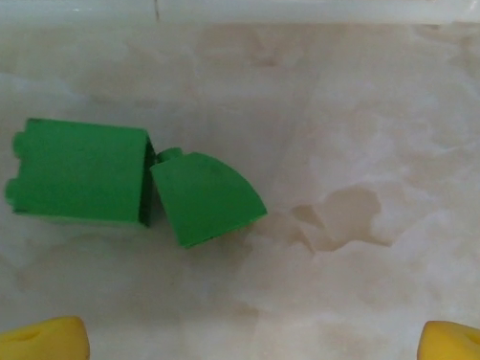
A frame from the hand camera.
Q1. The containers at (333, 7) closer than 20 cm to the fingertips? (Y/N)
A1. Y

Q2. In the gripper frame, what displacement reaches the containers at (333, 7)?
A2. 3.0 cm right, then 7.6 cm up, then 8.9 cm forward

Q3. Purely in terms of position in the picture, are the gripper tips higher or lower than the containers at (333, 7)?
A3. lower

